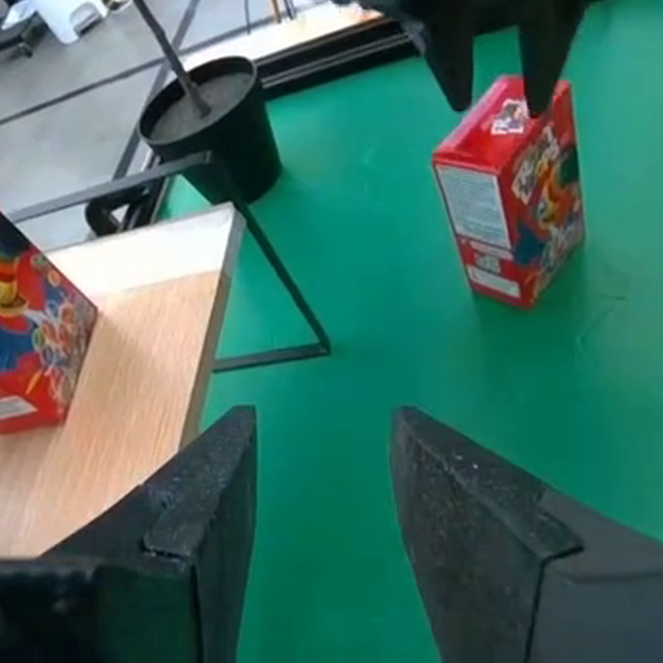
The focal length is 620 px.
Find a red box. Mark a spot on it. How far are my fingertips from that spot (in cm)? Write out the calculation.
Where the fingertips would meet: at (325, 432), depth ≈ 11.0 cm
Red box: at (506, 156), depth ≈ 31.3 cm
Forward = object depth − fingertip depth = 31.3 − 11.0 = 20.3 cm
Right of the fingertips ≈ 11.1 cm
Down from the fingertips ≈ -10.4 cm
Straight-line distance = √(forward² + right² + down²) = √(20.3² + 11.1² + (-10.4)²) = 25.4 cm
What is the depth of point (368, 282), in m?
0.47
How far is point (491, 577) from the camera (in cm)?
6.8
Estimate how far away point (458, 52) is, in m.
0.32
